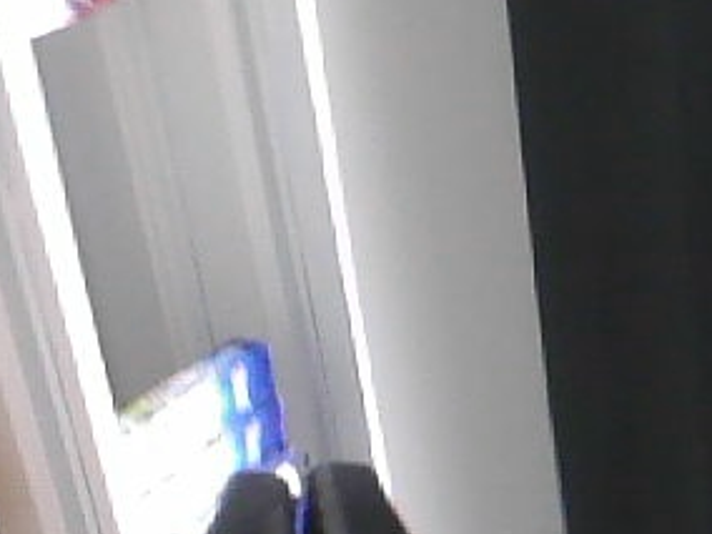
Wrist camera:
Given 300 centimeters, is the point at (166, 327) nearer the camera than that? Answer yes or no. yes
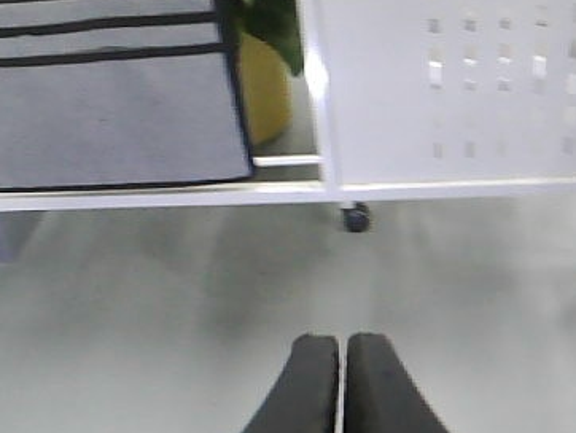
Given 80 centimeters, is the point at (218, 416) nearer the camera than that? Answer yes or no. no
